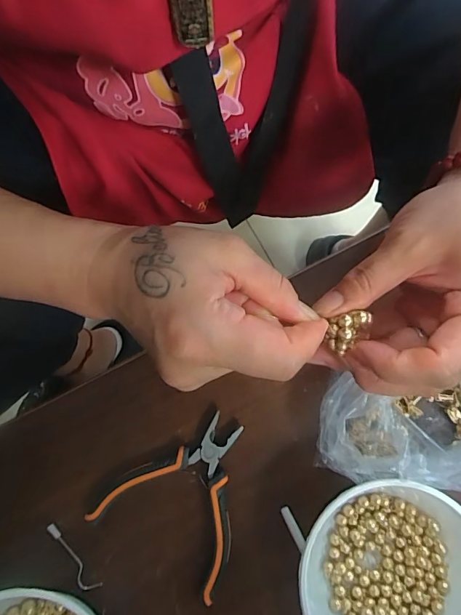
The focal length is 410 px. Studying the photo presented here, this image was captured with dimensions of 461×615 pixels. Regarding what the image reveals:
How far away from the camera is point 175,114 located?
1.184 ft

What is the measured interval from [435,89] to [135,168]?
275 mm

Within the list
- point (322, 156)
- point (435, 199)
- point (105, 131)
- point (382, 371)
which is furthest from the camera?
point (322, 156)

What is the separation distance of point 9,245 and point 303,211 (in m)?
0.395

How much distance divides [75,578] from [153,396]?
0.420 ft

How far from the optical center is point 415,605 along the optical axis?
0.266 metres

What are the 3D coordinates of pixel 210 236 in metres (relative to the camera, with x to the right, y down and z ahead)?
(-0.010, -0.034, 0.199)

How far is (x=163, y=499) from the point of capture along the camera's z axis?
28.9 cm

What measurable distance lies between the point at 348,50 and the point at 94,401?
375mm

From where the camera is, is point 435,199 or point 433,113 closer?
point 435,199

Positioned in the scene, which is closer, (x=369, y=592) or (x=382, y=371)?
(x=382, y=371)

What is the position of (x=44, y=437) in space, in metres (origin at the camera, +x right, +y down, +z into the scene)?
(-0.135, 0.095, 0.302)

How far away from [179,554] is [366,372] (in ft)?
0.608

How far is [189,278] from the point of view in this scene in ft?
0.581

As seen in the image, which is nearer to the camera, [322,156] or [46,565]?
[46,565]

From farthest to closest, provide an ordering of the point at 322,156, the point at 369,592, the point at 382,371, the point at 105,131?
1. the point at 322,156
2. the point at 105,131
3. the point at 369,592
4. the point at 382,371

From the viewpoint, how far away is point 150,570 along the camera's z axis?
282 millimetres

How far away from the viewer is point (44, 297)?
220 millimetres

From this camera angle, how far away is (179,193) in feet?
1.434

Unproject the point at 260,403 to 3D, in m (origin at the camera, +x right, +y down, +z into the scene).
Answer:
(0.022, 0.070, 0.302)

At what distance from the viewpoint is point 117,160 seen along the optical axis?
0.368 m

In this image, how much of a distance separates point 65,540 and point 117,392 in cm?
10.3

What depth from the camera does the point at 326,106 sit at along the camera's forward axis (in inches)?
14.89
